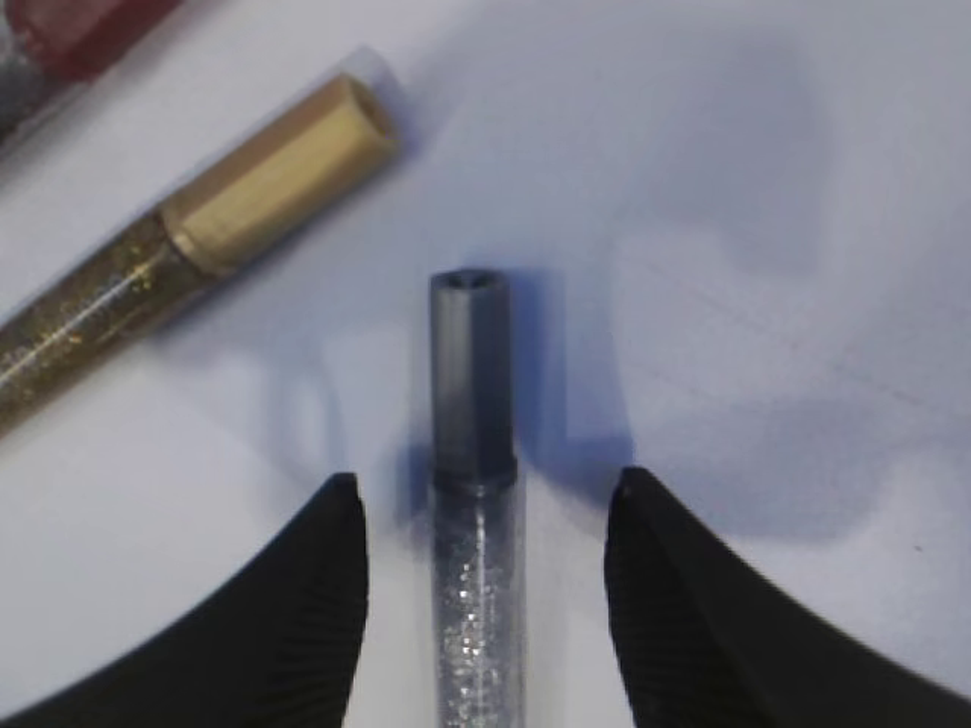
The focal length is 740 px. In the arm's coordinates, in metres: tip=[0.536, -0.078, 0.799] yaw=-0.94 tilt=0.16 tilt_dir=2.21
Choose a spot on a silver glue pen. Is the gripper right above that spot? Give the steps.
Silver glue pen: pixel (472, 457)
Spot straight below the gripper: (481, 490)
Offset right in the image ≈ 0.000 m
Offset up in the image ≈ 0.011 m
Image right, in the arm's axes = (cos(yaw), sin(yaw)) = (cos(-0.94), sin(-0.94)) = (0.590, -0.808)
Image up, in the arm's axes = (-sin(yaw), cos(yaw)) = (0.808, 0.590)
Move = offset right × image right + offset up × image up = 0.000 × (0.590, -0.808) + 0.011 × (0.808, 0.590) = (0.009, 0.006) m
New position = tip + move = (0.536, -0.078) + (0.009, 0.006) = (0.545, -0.072) m
Length of the move = √(0.009² + 0.006²) = 0.011 m
Lined up (within 0.02 m)? 0.011 < 0.02, so yes
